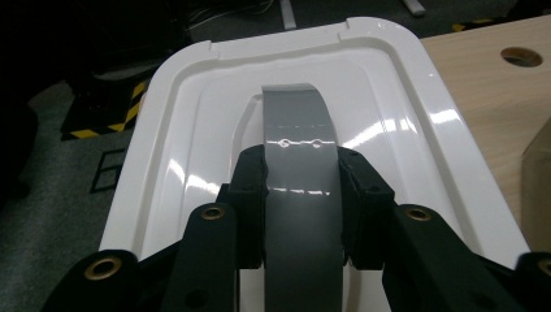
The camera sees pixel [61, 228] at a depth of 100.0cm.
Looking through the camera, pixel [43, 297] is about 86.9cm away.
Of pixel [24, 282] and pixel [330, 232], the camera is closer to pixel [330, 232].
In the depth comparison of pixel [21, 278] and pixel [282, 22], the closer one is pixel [21, 278].
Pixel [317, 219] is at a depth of 9.0cm.
